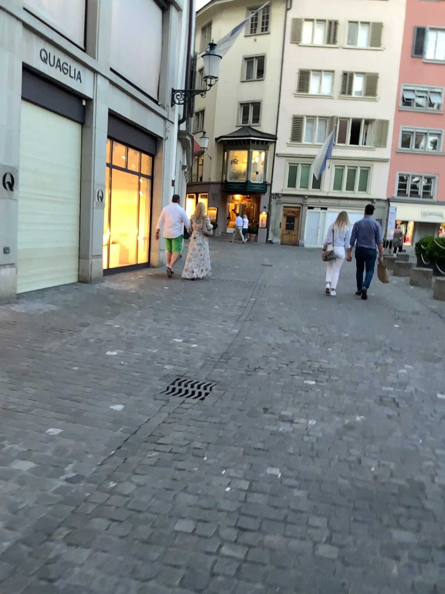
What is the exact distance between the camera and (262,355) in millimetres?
4980

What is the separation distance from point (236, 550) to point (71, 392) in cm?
205

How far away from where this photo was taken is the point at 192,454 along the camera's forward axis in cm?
280

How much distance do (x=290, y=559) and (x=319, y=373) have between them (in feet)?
8.59

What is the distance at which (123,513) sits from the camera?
7.23 feet

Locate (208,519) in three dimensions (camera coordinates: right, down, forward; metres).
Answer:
(-0.06, 1.01, 2.18)

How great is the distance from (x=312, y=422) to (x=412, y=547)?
4.31 ft

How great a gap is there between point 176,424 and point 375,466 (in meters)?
1.25

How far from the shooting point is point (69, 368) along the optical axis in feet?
13.6

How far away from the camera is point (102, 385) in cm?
385

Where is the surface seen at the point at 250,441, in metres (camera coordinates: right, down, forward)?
(0.17, 0.91, 3.01)

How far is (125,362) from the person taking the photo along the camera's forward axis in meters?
4.48

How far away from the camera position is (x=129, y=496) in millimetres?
2340

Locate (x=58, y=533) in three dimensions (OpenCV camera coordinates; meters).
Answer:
(-0.68, 1.01, 2.05)

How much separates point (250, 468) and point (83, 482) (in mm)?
864

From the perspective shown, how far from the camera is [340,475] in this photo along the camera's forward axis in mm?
2617

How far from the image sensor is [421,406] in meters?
3.79
